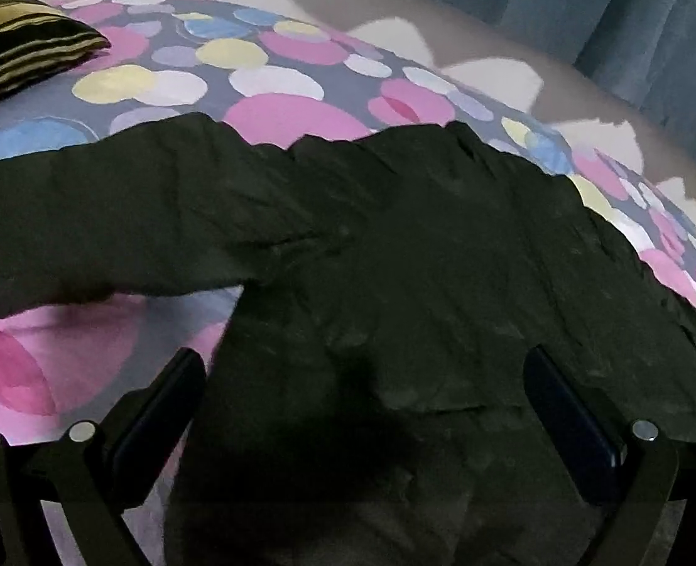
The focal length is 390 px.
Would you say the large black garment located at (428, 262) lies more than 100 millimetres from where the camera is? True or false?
true
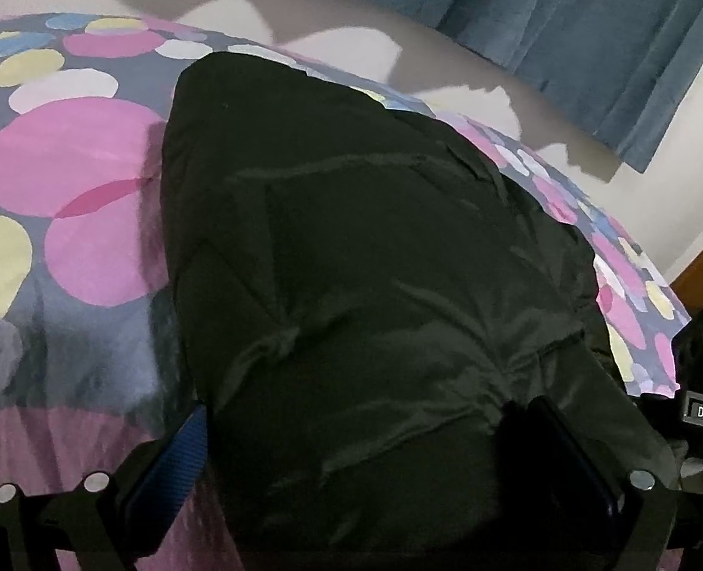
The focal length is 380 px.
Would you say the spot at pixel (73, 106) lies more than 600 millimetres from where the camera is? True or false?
false
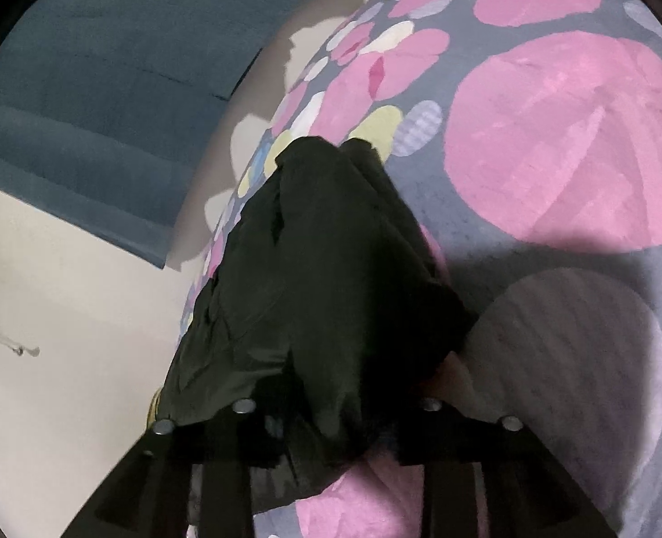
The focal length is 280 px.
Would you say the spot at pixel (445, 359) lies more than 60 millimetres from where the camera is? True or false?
true
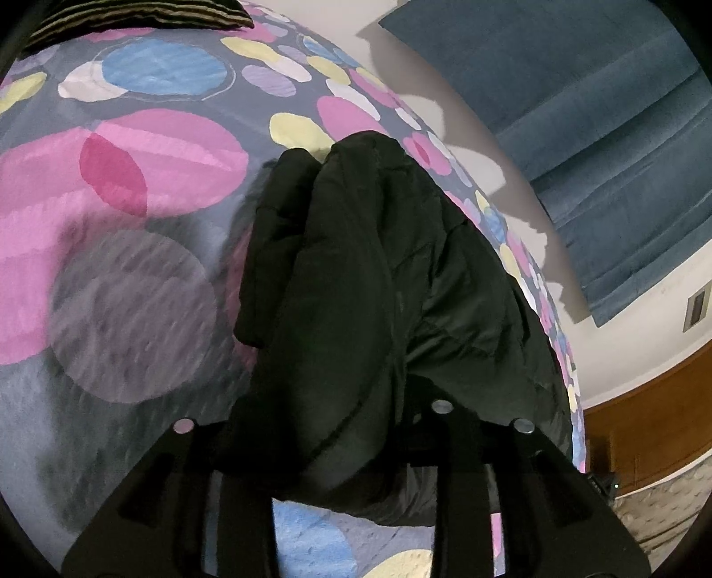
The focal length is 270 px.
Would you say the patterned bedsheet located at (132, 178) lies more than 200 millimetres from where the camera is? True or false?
false
